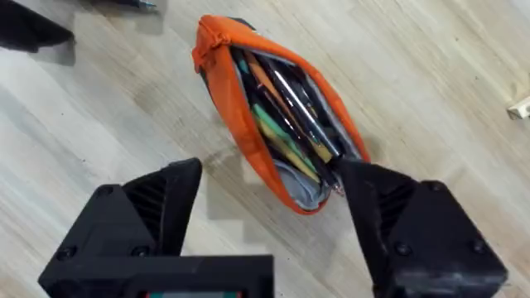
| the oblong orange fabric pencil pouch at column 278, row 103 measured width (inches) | 3.9 |
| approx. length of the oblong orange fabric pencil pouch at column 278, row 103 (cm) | 22.3 |
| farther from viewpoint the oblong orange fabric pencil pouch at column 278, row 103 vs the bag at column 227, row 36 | oblong orange fabric pencil pouch |
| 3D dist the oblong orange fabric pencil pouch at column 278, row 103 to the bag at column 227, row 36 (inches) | 3.5 |
